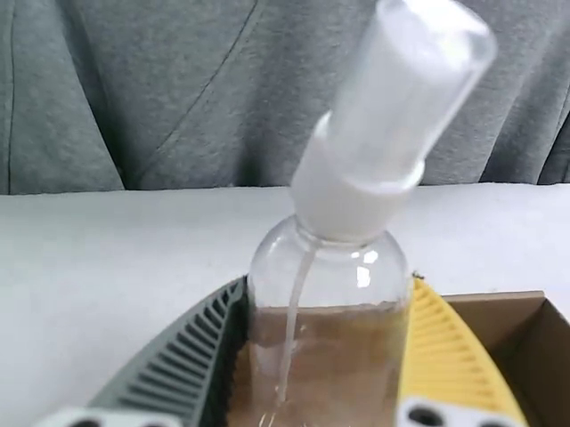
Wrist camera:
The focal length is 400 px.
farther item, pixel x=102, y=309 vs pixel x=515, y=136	pixel x=515, y=136
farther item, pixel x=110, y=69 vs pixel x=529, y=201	pixel x=529, y=201
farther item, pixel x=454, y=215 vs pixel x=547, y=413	pixel x=454, y=215
